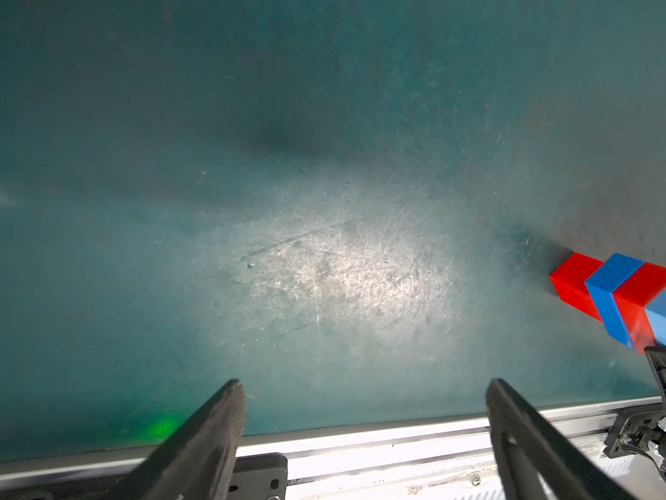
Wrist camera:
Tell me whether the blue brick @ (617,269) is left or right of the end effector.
right
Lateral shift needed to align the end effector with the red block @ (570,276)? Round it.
right by 17cm
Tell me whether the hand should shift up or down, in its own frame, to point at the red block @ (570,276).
down
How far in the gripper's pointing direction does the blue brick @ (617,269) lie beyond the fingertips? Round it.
10cm
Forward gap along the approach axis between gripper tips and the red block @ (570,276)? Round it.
13cm
